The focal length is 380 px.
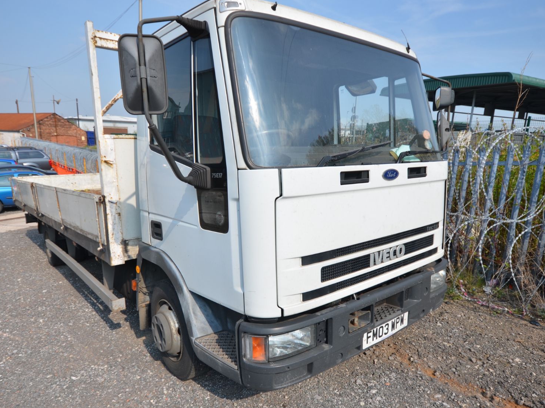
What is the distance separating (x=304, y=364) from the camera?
7.11 feet

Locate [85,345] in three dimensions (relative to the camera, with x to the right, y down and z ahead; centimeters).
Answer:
(-186, 141, 371)

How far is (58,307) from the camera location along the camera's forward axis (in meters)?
4.69

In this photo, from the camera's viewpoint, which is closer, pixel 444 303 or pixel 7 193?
pixel 444 303

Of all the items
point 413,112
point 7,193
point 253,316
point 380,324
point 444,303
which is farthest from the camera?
point 7,193

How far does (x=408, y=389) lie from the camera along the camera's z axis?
2.82m

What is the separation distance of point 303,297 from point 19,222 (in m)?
11.3

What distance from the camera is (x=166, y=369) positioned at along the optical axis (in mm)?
3206

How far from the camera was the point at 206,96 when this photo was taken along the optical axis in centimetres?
231

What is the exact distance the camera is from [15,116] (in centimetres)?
5083

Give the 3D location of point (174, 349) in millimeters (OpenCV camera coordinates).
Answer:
(-749, 1120, 2870)

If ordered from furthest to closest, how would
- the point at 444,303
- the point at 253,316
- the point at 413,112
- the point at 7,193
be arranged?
the point at 7,193
the point at 444,303
the point at 413,112
the point at 253,316

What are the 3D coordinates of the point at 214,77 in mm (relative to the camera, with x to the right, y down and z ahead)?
(-340, -738, 2225)

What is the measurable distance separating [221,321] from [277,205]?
1.04m

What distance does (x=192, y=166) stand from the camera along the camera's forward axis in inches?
89.4

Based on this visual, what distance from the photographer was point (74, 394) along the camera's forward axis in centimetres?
292

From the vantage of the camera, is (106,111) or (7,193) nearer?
(106,111)

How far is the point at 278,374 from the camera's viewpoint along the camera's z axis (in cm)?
211

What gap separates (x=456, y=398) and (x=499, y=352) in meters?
0.85

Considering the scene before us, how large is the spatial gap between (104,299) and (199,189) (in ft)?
6.11

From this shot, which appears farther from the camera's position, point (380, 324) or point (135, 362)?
point (135, 362)

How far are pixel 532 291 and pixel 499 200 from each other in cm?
105

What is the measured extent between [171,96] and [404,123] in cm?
175
